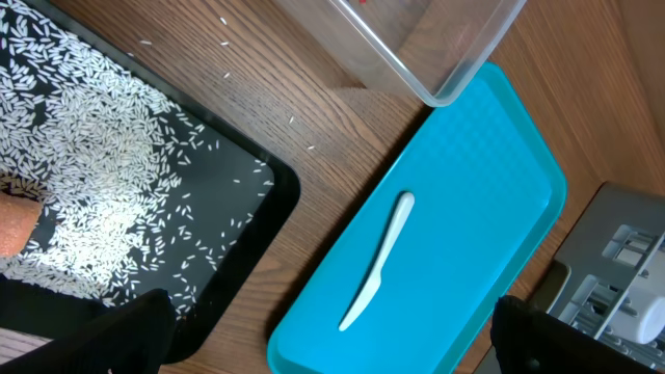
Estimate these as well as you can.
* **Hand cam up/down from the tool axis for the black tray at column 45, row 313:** down
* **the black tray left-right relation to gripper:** left
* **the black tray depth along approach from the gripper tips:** 101 mm
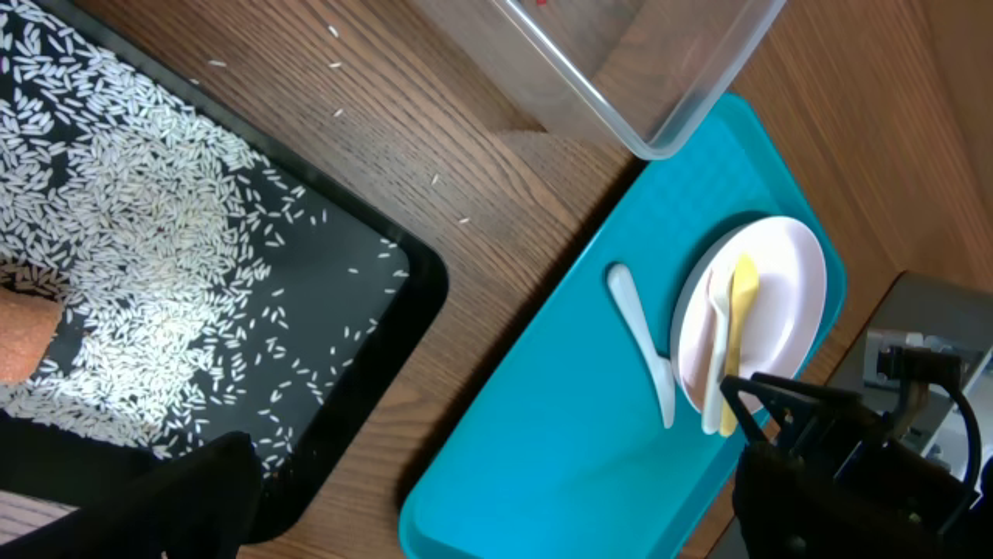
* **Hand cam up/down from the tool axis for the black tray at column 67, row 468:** down
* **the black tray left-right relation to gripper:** left
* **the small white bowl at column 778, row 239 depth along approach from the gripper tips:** 333 mm
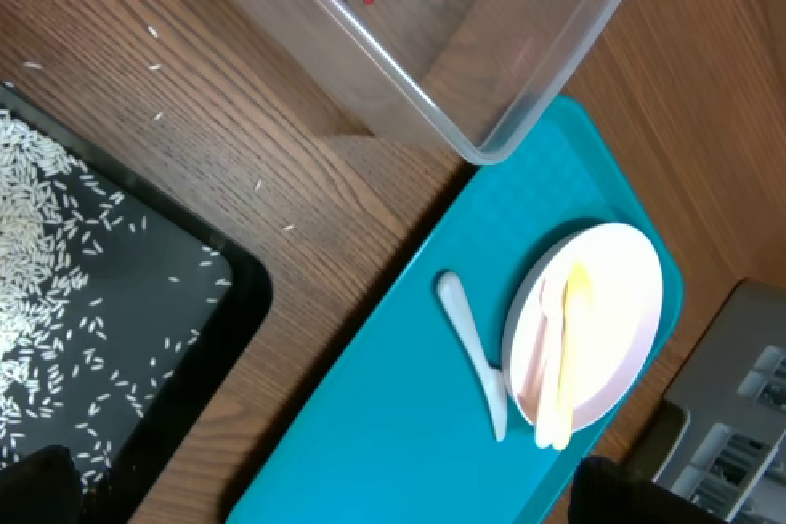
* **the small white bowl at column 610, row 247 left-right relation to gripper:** right
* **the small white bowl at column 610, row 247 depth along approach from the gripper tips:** 332 mm
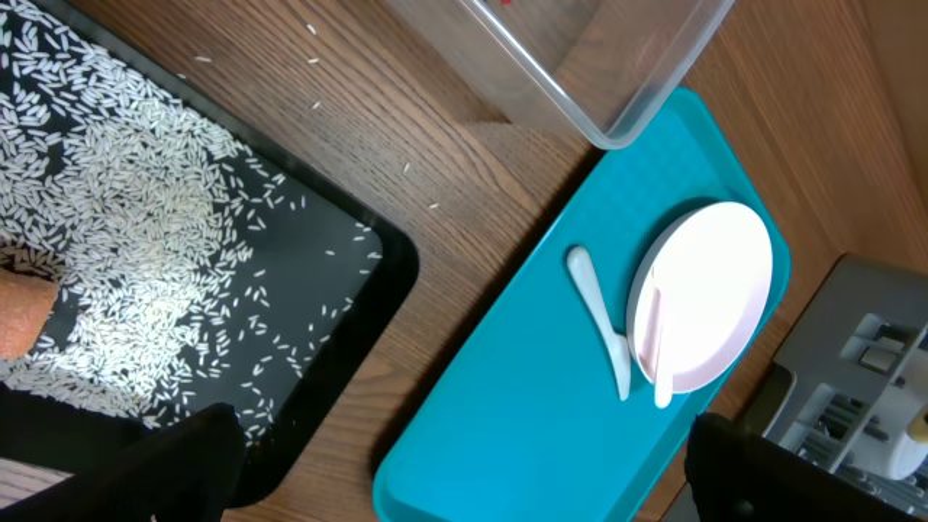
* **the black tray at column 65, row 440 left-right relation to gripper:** left
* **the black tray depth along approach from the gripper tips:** 101 mm
